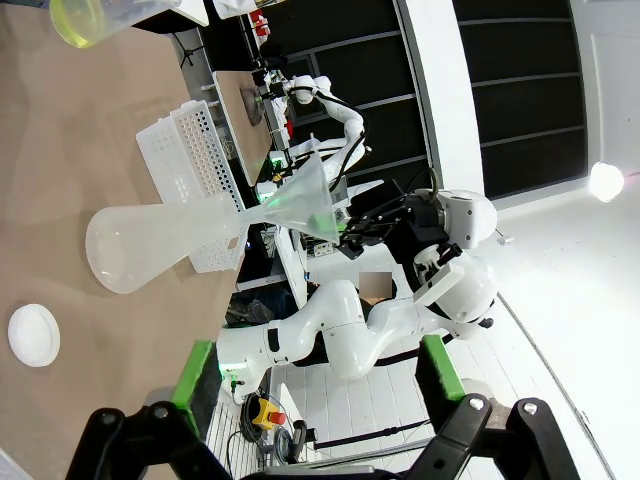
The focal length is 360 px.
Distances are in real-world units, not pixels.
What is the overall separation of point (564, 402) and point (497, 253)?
85.24 inches

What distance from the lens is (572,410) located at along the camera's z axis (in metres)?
2.085

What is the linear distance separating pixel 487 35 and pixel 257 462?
487.4cm

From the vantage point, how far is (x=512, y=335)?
9.670ft

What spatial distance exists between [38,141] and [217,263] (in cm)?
37.5

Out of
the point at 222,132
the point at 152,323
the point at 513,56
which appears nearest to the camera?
the point at 152,323

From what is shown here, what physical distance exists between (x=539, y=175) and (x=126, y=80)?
5.631 metres

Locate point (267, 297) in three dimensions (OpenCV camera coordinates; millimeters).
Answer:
(-351, 354, 2509)

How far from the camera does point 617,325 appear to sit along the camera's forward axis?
2.498 meters

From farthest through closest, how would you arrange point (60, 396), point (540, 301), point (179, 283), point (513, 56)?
point (513, 56) > point (540, 301) > point (179, 283) > point (60, 396)

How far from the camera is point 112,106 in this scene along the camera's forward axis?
0.445m

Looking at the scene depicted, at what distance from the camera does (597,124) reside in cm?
406.2

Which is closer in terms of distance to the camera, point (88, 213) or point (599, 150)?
point (88, 213)

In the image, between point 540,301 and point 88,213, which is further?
point 540,301

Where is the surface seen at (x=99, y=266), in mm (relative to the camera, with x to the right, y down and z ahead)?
(-243, 22, 354)

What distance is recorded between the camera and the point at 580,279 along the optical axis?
124.47 inches

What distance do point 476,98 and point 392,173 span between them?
153.0 centimetres

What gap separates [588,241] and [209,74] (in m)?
5.045

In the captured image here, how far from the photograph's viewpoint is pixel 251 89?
231.5 cm

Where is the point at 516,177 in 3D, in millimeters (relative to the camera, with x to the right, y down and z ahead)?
(2910, -1017, 4684)

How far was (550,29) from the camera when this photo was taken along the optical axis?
141.19 inches

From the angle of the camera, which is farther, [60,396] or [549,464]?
[60,396]

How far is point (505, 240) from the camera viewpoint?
3900 millimetres
